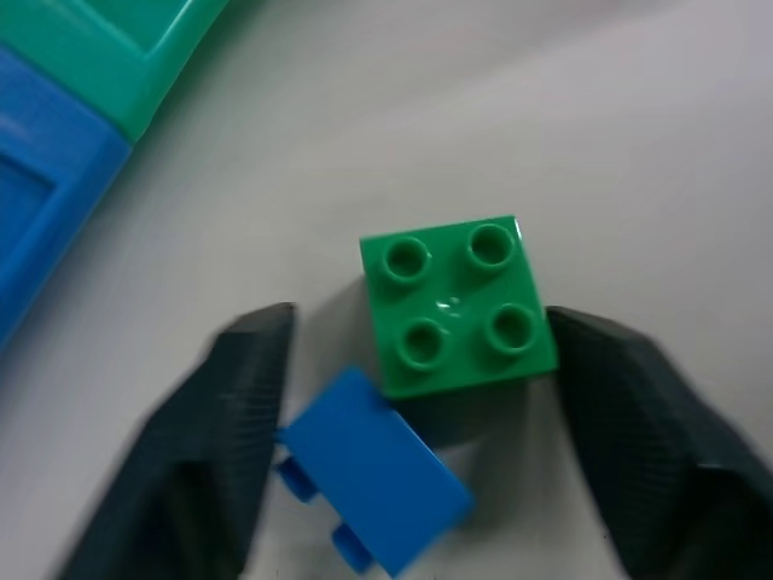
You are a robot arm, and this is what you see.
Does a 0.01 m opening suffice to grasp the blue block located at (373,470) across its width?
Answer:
No.
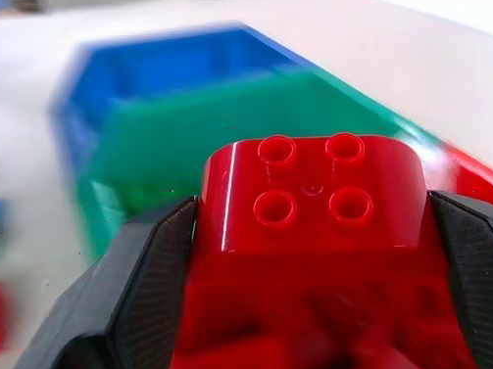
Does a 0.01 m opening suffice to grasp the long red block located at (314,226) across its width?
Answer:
No.
